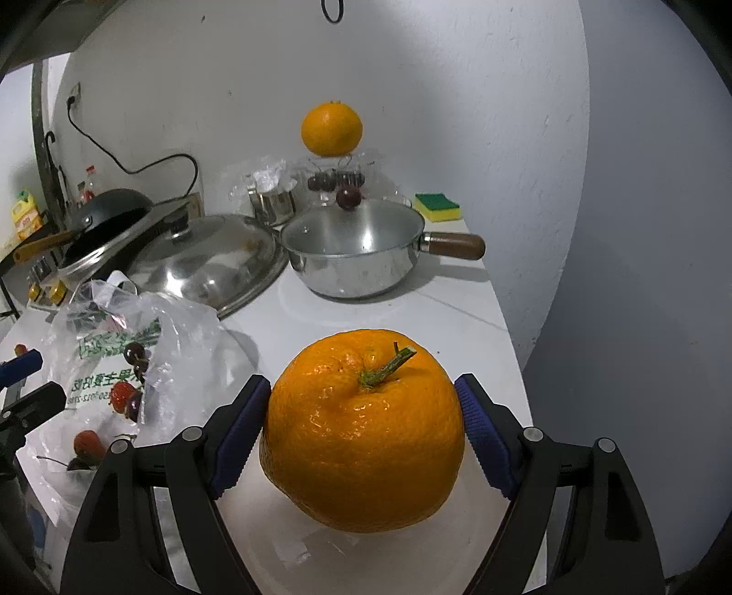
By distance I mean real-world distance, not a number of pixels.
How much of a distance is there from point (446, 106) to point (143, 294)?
1.853 ft

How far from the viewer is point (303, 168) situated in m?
0.427

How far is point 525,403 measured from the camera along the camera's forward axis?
0.618ft

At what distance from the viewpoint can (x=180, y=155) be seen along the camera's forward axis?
1.776ft

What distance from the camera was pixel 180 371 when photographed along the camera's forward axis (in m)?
0.175

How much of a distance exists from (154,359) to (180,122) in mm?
649

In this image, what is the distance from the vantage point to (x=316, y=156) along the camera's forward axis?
0.408 metres

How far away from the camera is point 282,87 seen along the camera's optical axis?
43.9 centimetres

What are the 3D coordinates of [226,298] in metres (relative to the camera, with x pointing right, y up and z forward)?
(-0.169, 0.003, 0.326)

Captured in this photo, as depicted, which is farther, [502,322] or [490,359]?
[502,322]

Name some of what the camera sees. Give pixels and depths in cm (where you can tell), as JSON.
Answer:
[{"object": "dimpled orange", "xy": [364, 428], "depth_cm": 8.1}, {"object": "white plate", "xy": [284, 549]}]

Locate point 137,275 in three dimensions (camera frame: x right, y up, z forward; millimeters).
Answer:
(-321, 35, 310)

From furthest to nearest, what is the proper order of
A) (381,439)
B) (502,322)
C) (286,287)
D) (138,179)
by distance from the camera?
(138,179)
(286,287)
(502,322)
(381,439)

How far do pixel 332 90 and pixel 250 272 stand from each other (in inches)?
15.42

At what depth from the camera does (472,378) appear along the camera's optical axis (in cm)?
10.7

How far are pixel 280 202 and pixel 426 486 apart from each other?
52.1 cm

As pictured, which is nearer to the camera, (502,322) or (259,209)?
(502,322)

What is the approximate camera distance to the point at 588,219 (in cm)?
28.1
